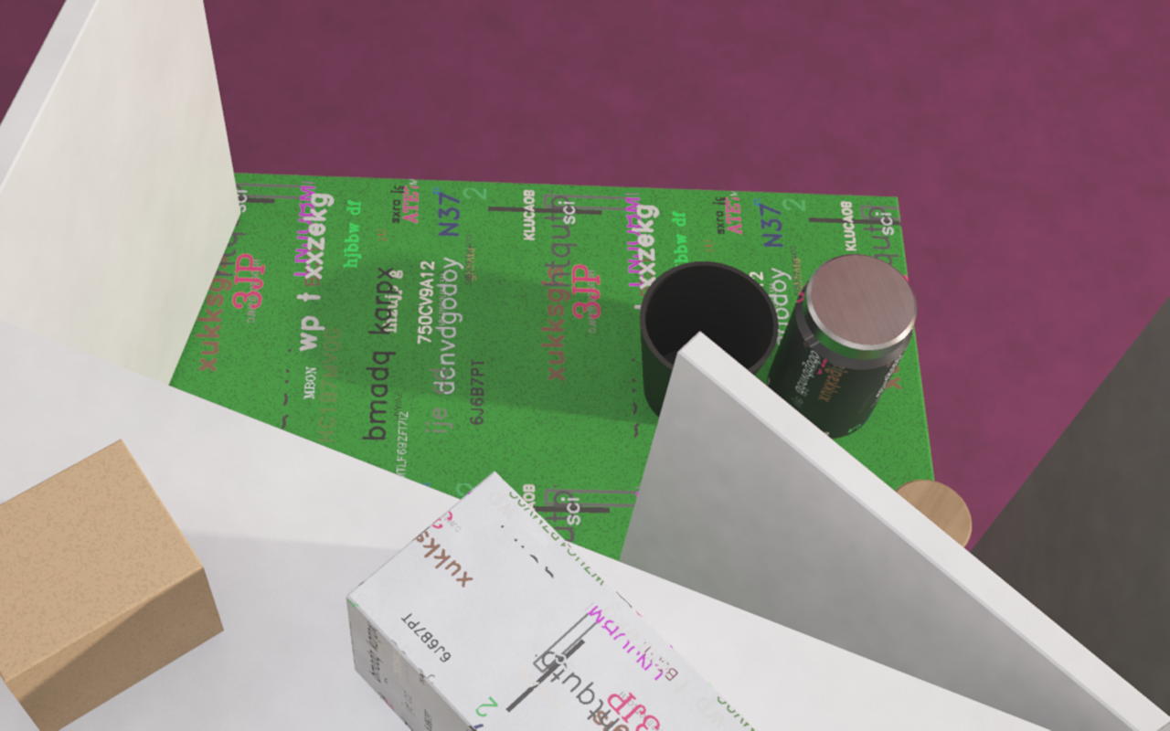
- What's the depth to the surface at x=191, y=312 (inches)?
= 39.0
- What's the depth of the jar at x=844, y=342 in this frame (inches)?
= 35.6
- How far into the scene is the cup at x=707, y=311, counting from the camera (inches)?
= 39.0
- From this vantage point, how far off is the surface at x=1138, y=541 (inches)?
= 50.7
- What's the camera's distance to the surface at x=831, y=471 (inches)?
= 25.4
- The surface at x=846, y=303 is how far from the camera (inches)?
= 36.1
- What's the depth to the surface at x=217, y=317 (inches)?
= 39.7
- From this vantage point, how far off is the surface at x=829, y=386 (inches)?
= 37.1
